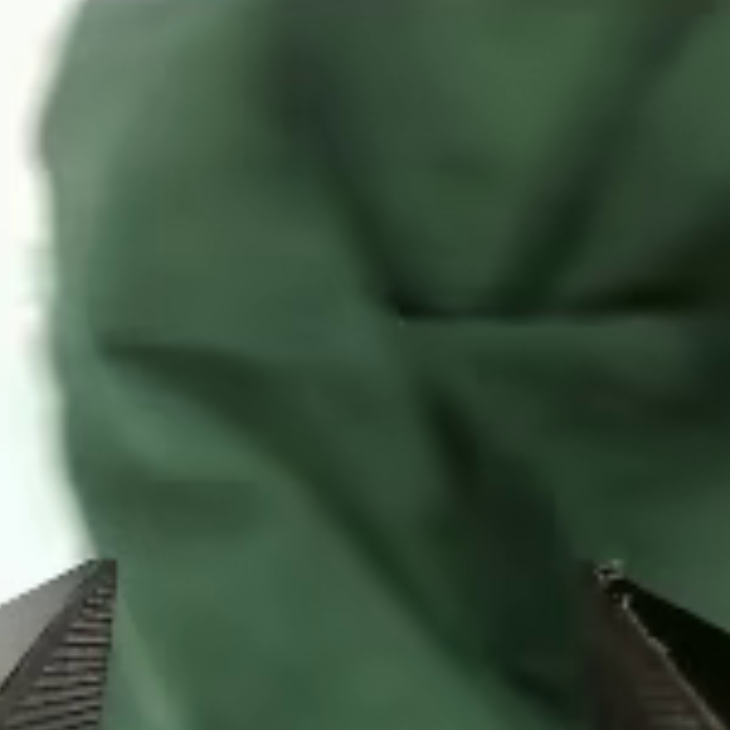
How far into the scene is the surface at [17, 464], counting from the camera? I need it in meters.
Estimated at 0.257 m.
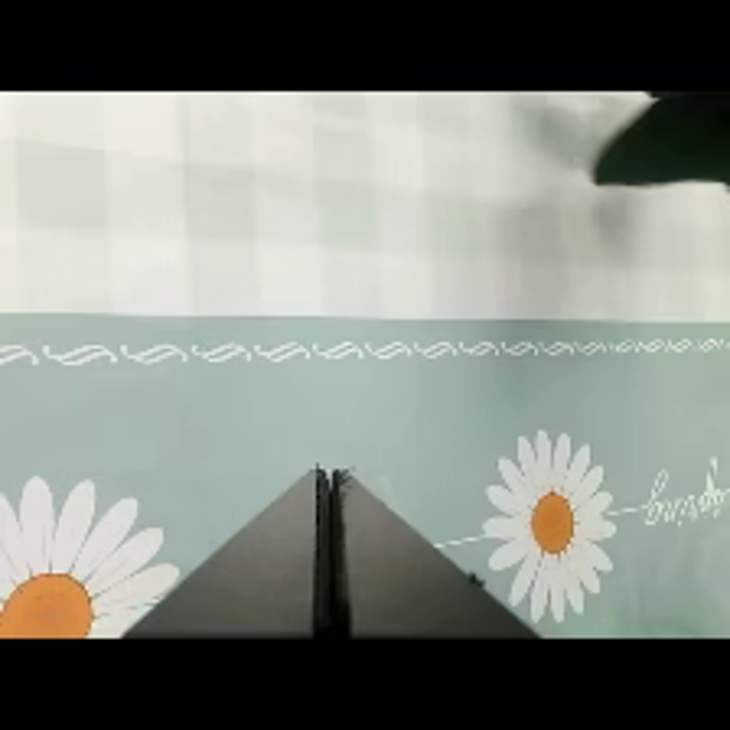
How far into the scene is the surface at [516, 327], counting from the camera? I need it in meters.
Estimated at 0.481 m.
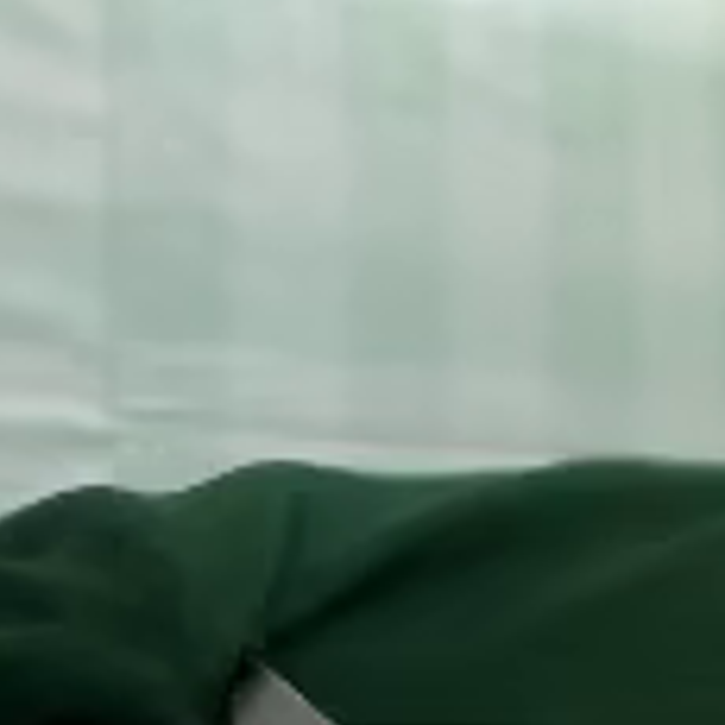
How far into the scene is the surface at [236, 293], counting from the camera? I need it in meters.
Estimated at 0.406 m.
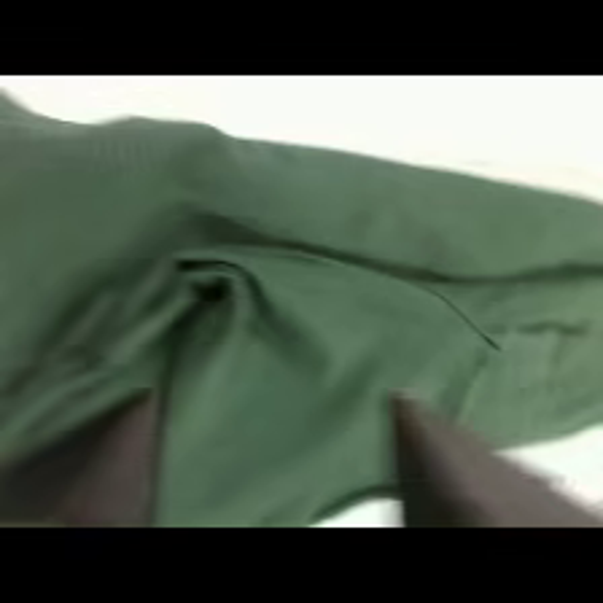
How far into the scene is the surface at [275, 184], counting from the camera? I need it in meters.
Estimated at 0.243 m.
